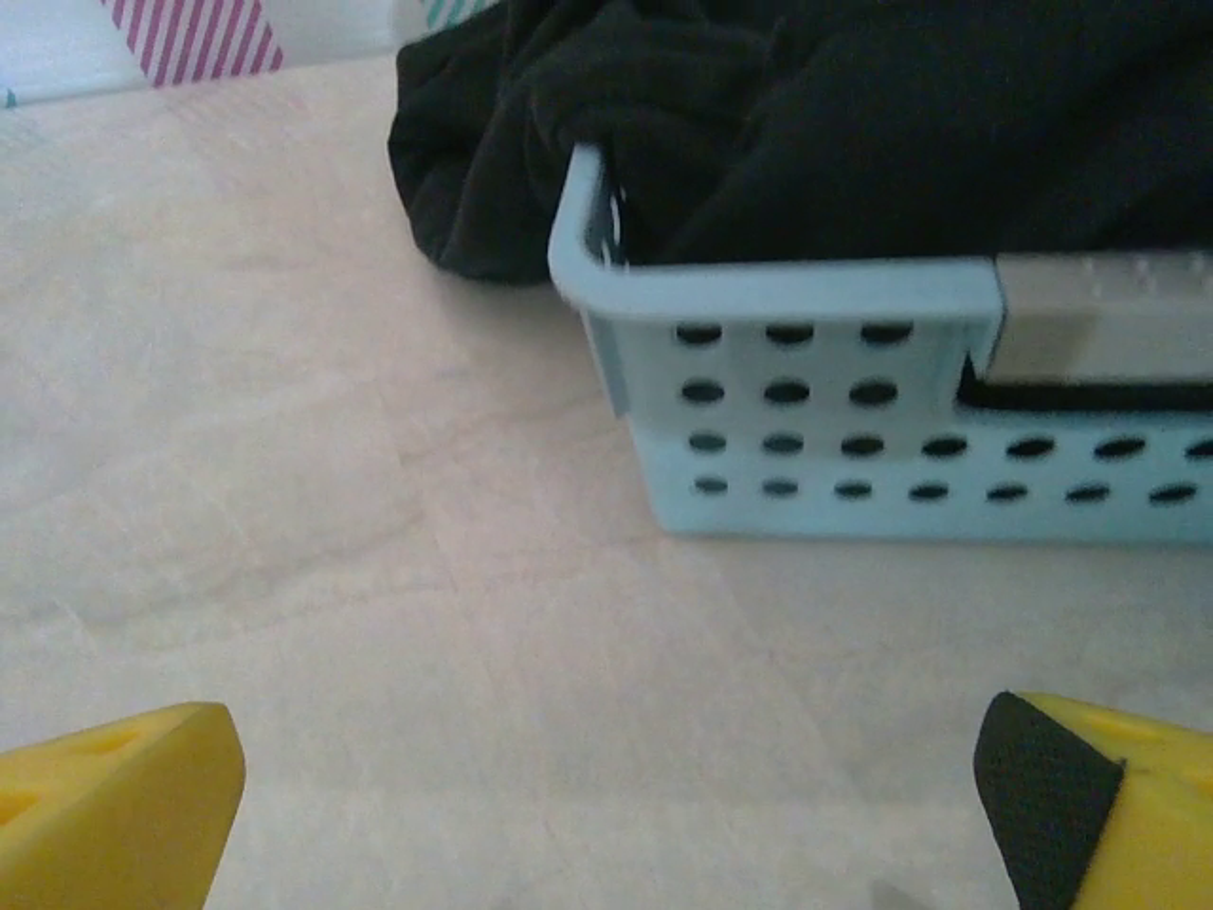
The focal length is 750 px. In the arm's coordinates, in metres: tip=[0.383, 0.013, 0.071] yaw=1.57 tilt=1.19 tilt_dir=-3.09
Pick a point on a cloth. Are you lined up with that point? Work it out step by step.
Cloth: pixel (815, 127)
Spot straight below the gripper: (652, 858)
Offset right in the image ≈ 0.037 m
Offset up in the image ≈ 0.076 m
Image right, in the arm's axes = (cos(yaw), sin(yaw)) = (cos(1.57), sin(1.57)) = (0.001, 1.000)
Image up, in the arm's axes = (-sin(yaw), cos(yaw)) = (-1.000, 0.001)
Move = offset right × image right + offset up × image up = 0.037 × (0.001, 1.000) + 0.076 × (-1.000, 0.001) = (-0.076, 0.037) m
Goal = tip + move = (0.383, 0.013) + (-0.076, 0.037) = (0.307, 0.050) m
Distance to move = √((-0.076)² + 0.037²) = 0.085 m
Lined up (within 0.02 m)? 0.085 ≥ 0.02, so no
